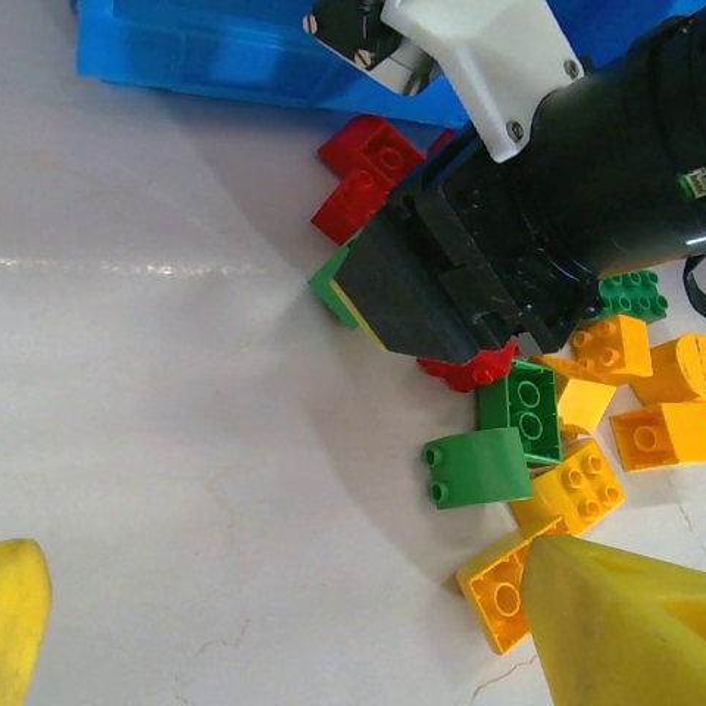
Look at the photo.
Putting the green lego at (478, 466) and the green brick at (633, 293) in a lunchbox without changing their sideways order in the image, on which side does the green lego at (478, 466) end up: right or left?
Left

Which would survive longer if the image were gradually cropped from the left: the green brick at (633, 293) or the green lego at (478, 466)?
The green brick

